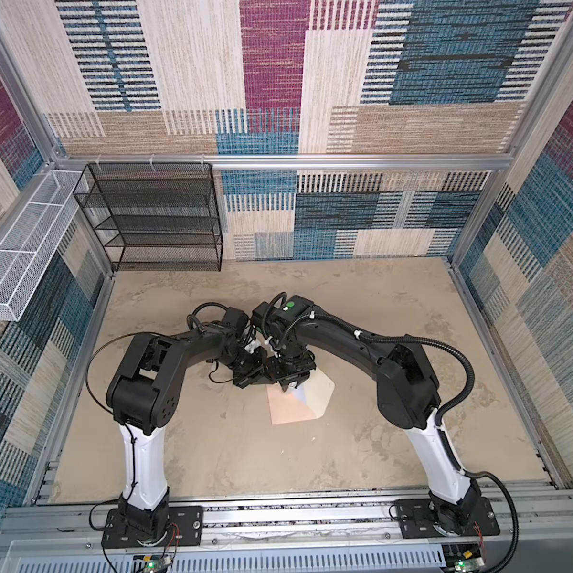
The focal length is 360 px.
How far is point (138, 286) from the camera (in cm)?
117.9
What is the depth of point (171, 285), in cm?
117.2
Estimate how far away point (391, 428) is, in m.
0.88
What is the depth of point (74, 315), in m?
1.06
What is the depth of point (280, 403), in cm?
91.6
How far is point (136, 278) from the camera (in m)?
1.20
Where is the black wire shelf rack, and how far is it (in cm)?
(146, 216), 111.4 cm
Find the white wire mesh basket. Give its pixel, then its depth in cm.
(43, 217), 87.4 cm
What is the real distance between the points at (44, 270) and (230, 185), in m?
0.53
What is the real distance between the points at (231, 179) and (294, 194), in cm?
19.0
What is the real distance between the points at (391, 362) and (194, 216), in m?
0.80
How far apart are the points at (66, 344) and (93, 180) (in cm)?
45.8
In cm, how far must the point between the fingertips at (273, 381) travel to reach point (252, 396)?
6.5
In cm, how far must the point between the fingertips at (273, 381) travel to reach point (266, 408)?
7.1
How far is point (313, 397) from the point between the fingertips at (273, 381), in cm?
11.0
